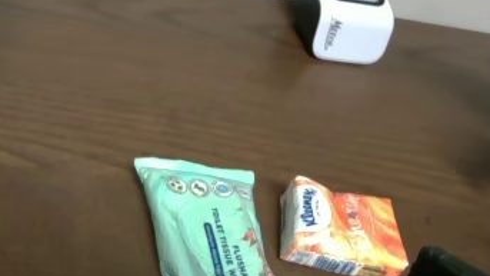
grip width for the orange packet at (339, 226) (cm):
5.2
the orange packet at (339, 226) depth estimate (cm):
28.2
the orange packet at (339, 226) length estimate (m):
0.076
